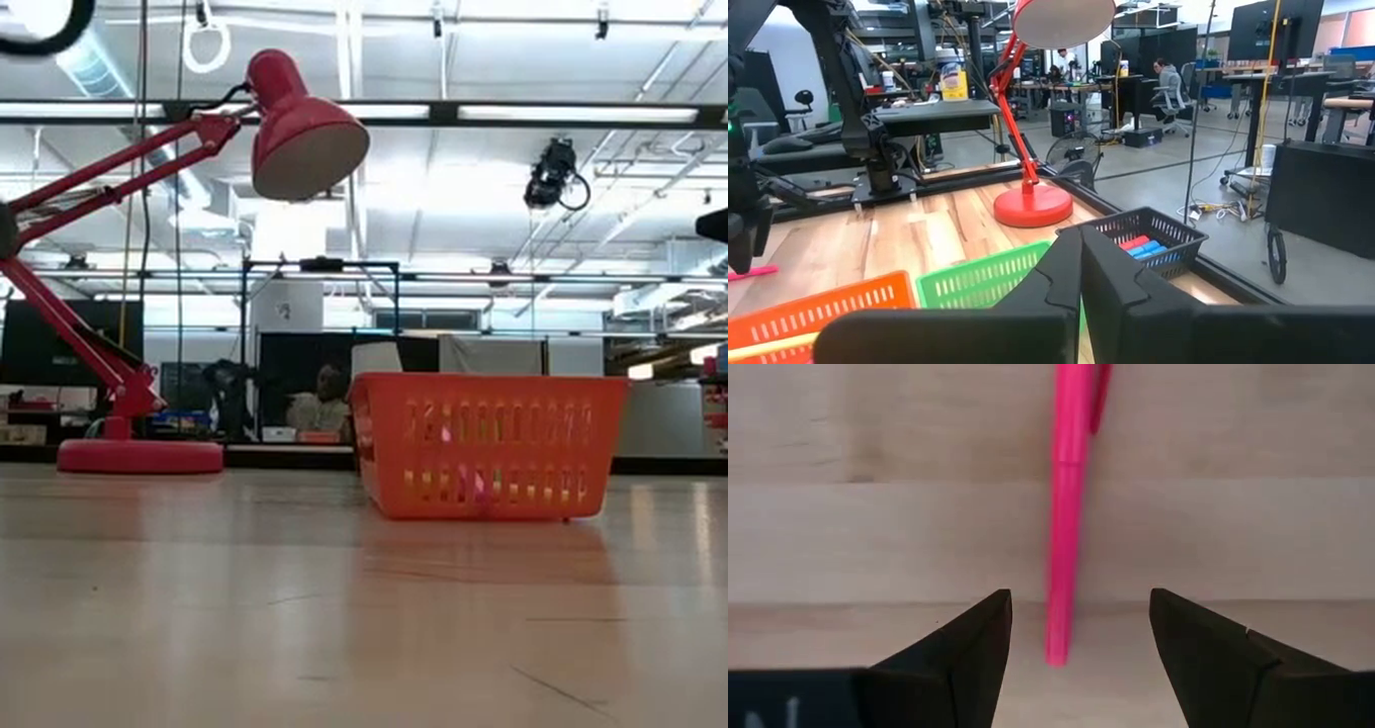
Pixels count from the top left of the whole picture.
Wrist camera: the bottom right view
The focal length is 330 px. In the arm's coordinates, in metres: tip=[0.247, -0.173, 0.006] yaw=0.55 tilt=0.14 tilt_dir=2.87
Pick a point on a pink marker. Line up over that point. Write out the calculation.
Pink marker: pixel (1068, 506)
Where the gripper would land: (1084, 585)
Error right in the image ~ -0.006 m
Error up in the image ~ 0.033 m
Image right, in the arm's axes = (cos(yaw), sin(yaw)) = (cos(0.55), sin(0.55)) = (0.853, 0.523)
Image up, in the arm's axes = (-sin(yaw), cos(yaw)) = (-0.523, 0.853)
Move = error right * image right + error up * image up = -0.006 * (0.853, 0.523) + 0.033 * (-0.523, 0.853) = (-0.022, 0.025) m
Target = tip + move = (0.247, -0.173) + (-0.022, 0.025) = (0.225, -0.148) m
Distance to move = sqrt((-0.022)**2 + 0.025**2) = 0.033 m
Lined up before the move (within 0.02 m)? 0.033 >= 0.02, so no
